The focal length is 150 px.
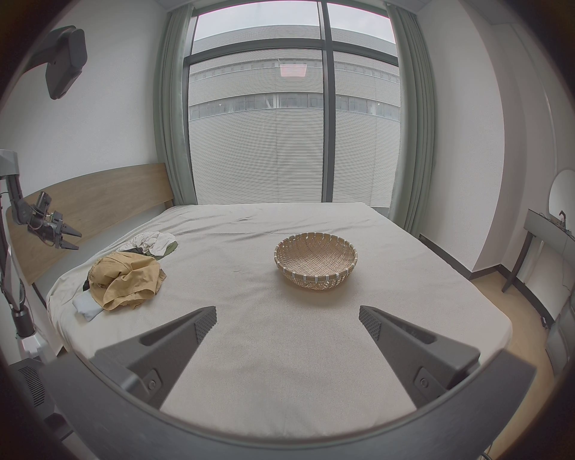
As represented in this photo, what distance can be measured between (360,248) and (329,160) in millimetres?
977

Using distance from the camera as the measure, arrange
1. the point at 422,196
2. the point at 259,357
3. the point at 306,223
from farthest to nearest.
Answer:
the point at 422,196 > the point at 306,223 > the point at 259,357

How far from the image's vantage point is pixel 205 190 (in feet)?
4.915

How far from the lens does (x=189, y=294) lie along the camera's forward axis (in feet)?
1.380

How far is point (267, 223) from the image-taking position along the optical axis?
95.2cm

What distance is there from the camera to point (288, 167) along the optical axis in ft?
4.766

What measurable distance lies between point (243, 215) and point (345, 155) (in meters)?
1.056

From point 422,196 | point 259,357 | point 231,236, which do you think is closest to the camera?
point 259,357

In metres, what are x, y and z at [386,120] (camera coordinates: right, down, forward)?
(0.946, -1.045, 1.131)

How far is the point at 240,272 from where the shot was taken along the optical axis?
1.731ft

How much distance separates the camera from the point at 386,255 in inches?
23.11

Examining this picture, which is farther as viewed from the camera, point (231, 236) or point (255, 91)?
point (255, 91)

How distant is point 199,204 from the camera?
1543 millimetres

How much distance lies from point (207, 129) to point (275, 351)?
1.800m

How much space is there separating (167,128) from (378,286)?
76.98 inches

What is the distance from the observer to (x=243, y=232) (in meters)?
0.822

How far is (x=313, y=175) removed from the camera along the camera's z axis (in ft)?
4.871

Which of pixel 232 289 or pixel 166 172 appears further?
pixel 166 172

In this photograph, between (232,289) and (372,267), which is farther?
(372,267)

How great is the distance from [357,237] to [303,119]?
1.224m

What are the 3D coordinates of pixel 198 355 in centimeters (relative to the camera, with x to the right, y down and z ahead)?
(-19.7, 27.5, 25.4)

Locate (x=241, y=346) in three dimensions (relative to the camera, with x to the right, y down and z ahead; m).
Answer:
(-0.102, 0.256, 0.287)

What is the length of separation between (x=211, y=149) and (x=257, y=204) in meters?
0.768
